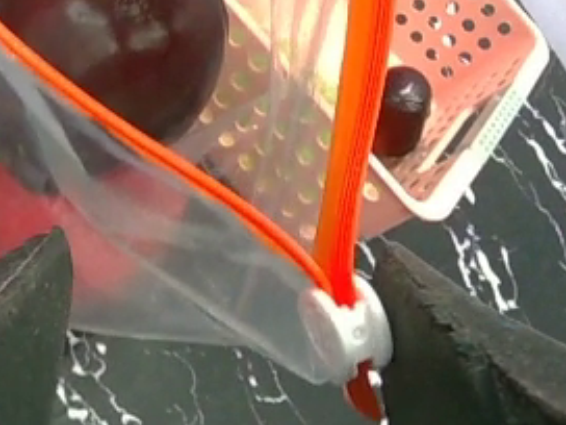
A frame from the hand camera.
* **pixel x=423, y=1 or pixel x=117, y=398 farther away:** pixel x=423, y=1
* **pixel x=535, y=392-to-pixel x=392, y=217 depth gap:** 10.8 in
* **closer to viewer pixel x=521, y=359 vs pixel x=494, y=1:** pixel x=521, y=359
* **pixel x=423, y=1–pixel x=117, y=398 distance:** 12.7 in
